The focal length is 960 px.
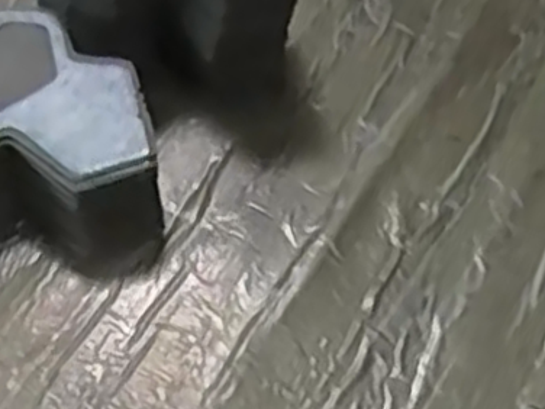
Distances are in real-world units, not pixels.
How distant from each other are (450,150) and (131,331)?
190mm

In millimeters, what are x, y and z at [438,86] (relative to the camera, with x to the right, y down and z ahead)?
(89, -64, 524)

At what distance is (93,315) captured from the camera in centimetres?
44.9

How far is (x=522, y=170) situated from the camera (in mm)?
503

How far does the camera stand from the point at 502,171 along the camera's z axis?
0.502 metres

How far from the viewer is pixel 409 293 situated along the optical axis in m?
0.468

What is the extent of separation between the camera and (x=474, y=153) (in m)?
0.506

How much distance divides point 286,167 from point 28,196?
0.434 feet

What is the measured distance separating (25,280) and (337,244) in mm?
153

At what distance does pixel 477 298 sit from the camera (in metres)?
0.469

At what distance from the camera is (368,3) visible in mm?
547

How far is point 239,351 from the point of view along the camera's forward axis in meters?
0.446

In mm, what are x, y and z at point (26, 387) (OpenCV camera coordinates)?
(-112, 83, 433)

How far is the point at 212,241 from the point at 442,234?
11.4cm

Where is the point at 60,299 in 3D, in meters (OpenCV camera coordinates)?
(-0.101, 0.045, 0.452)

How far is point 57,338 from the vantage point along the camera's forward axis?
0.444m
